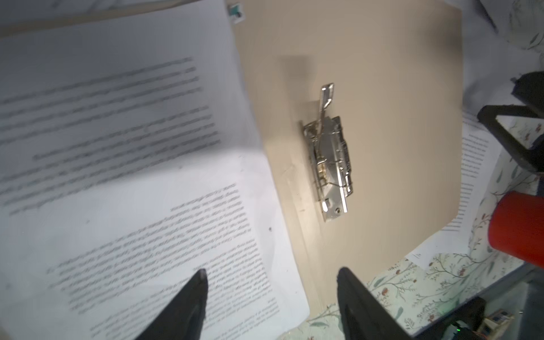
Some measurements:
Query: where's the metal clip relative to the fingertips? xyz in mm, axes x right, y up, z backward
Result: (55, 72, -93)
